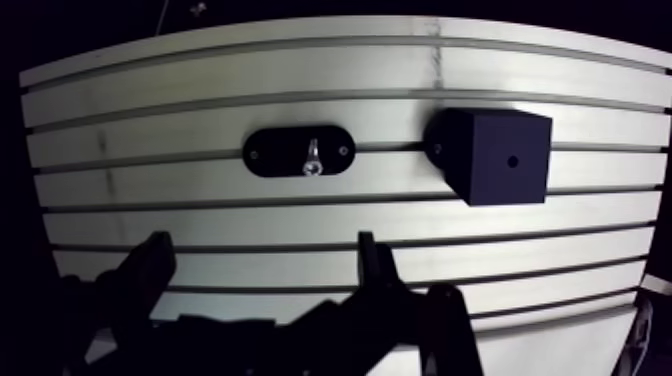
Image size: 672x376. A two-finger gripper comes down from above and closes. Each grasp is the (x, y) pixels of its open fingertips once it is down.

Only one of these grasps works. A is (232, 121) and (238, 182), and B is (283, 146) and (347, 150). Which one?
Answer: B

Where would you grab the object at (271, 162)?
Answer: [[299, 122], [300, 189]]

